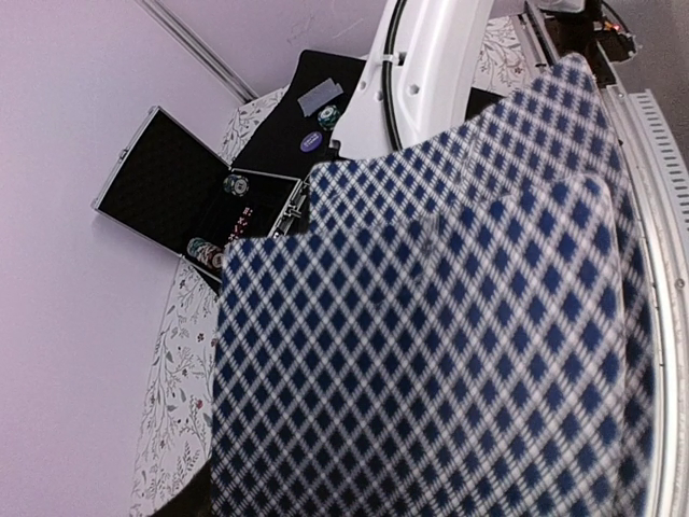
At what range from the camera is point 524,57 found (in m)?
0.493

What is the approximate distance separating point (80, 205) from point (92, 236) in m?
0.061

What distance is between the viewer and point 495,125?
6.1 centimetres

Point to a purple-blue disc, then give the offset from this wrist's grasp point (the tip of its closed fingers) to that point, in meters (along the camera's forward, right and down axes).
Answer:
(312, 138), offset (0.562, -0.054, -0.265)

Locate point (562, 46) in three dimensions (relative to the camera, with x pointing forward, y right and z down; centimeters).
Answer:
(44.2, 34.7, -32.5)

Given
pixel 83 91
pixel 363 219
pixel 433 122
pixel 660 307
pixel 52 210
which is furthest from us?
pixel 83 91

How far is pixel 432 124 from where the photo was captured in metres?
0.168

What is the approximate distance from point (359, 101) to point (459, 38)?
6.7 cm

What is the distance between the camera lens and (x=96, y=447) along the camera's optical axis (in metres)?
0.496

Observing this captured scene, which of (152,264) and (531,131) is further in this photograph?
(152,264)

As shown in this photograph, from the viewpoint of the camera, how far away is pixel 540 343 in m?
0.043

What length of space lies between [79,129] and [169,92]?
0.816 feet

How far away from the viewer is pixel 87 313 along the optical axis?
535 millimetres

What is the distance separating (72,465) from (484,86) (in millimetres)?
939

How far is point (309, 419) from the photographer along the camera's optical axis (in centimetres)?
5.5

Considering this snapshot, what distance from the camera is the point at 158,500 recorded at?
1.607 feet

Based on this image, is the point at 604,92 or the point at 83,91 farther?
the point at 83,91

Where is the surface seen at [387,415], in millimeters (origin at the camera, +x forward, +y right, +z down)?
(50, 7, 24)
